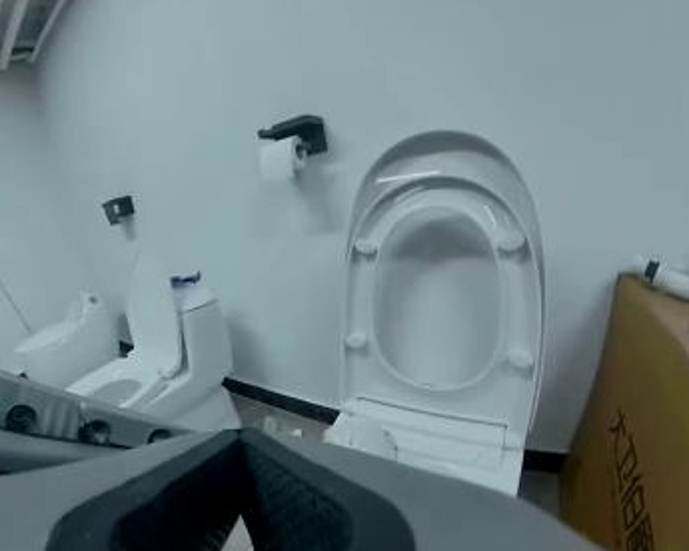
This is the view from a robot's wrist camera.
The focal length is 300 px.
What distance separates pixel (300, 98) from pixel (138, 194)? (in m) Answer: 1.011
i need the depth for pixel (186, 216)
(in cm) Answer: 117.2
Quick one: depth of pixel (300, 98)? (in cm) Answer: 83.3
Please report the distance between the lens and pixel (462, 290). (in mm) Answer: 597
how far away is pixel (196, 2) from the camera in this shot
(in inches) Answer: 31.8
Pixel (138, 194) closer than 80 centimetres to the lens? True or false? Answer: False
